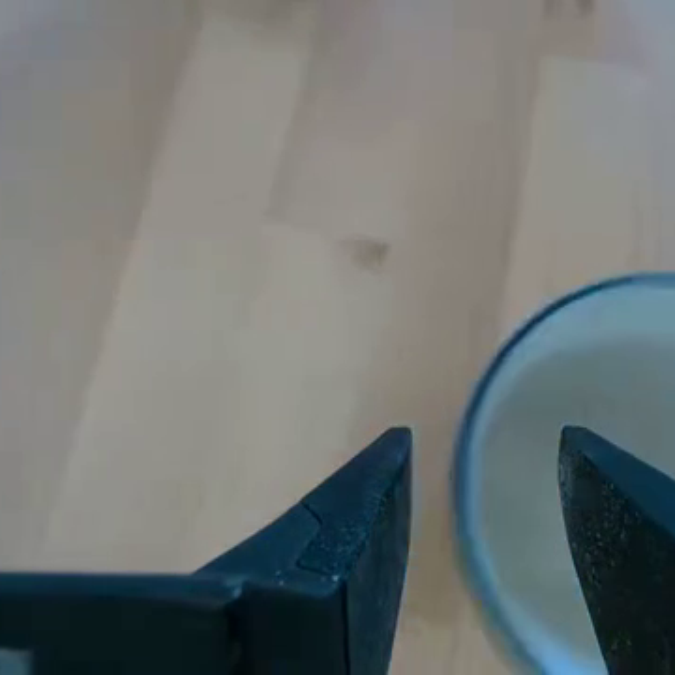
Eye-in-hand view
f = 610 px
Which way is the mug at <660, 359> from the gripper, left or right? right
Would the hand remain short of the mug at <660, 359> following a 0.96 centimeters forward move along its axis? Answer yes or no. Yes
